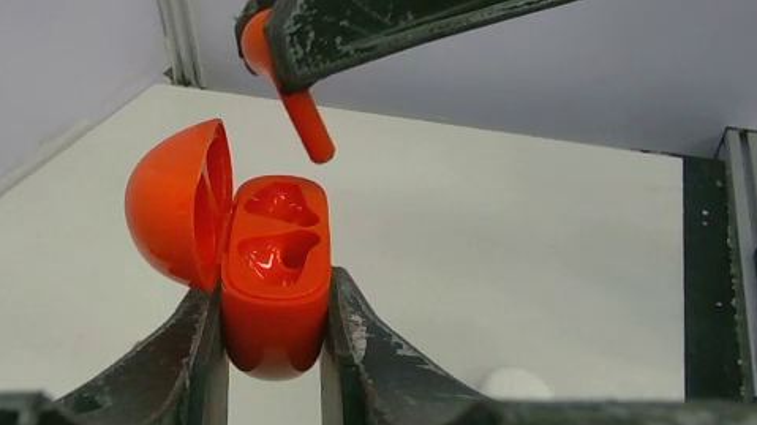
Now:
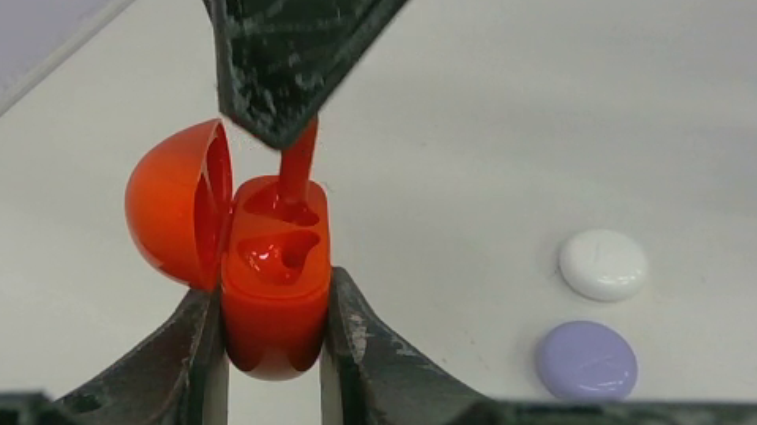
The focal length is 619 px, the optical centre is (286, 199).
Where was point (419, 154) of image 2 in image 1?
hidden
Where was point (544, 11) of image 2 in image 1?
[462, 169]
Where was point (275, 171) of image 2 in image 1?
hidden
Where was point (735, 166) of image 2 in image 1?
[621, 314]
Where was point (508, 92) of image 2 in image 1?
[433, 239]
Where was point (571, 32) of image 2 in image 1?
[485, 189]
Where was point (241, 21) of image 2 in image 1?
moved
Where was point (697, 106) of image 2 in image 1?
[590, 260]
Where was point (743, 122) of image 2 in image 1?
[626, 276]
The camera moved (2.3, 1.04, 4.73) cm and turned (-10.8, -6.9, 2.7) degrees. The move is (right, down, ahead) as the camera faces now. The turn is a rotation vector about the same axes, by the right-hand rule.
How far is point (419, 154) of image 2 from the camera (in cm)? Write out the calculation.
Same point in image 1: hidden, so can't triangulate
Depth by eye ≈ 48.6 cm
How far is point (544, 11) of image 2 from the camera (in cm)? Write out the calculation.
Same point in image 1: (462, 169)
Lens distortion: small
Corrected for the turn = (462, 169) rotated by (10.8, 6.9, -2.7) degrees = (548, 35)
Disparity in y = 35 - 11 = 24 px
Pixels from centre = 35 - 199 = -164 px
Depth = (focal length × move down - pixels from centre × move ahead) / disparity = (619 × 1.04 - (-164) × 4.73) / 24 = (643.76 - (-775.72)) / 24 = 1419.48 / 24 = 59.1 cm
